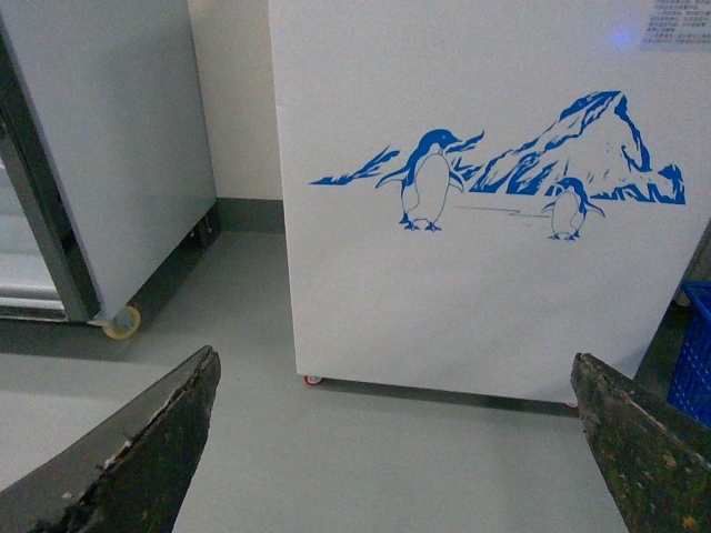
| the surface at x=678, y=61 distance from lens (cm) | 41.4 |
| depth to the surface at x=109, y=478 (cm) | 6.3 |
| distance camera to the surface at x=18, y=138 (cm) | 57.8 |
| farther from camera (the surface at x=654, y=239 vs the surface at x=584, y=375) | surface at x=654, y=239 |
